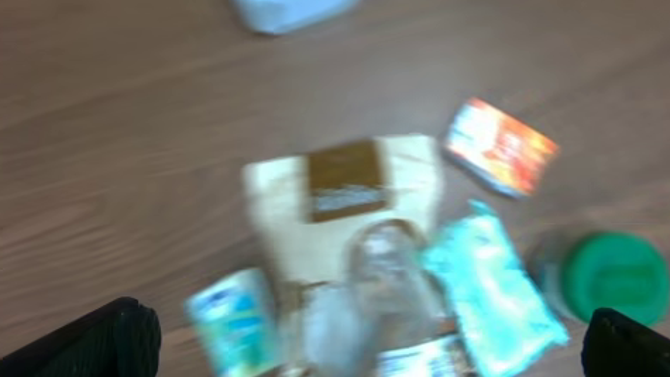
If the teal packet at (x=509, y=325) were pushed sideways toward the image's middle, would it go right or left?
left
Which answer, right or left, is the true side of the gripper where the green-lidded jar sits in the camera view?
right
